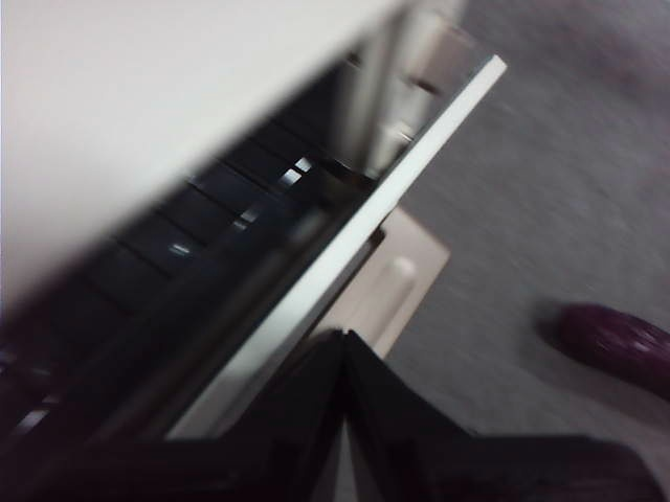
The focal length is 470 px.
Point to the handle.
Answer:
[403,276]

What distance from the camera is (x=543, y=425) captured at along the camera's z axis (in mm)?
308

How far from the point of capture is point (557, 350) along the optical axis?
1.096 ft

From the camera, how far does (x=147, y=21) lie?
154 millimetres

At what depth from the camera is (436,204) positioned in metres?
0.387

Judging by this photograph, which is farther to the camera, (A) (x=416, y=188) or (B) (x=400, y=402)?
(A) (x=416, y=188)

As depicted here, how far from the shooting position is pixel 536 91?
1.532 feet

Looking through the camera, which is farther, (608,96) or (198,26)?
(608,96)

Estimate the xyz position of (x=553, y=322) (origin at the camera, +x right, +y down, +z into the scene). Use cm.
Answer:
(15.1, 5.1, 34.4)

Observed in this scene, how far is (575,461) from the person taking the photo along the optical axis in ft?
0.174

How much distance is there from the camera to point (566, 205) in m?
0.399

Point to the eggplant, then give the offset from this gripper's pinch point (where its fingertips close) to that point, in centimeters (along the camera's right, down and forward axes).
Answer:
(618, 339), offset (17.8, 2.8, 18.8)

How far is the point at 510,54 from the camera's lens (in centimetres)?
49.1

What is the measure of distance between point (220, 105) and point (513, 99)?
39.0 centimetres

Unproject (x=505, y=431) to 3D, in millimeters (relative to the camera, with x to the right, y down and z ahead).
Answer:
(103, 114, 303)

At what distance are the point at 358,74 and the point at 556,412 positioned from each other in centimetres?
25.1

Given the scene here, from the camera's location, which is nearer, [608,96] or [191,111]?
[191,111]

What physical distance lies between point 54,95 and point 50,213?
0.041 meters

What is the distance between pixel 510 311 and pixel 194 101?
27.8 cm
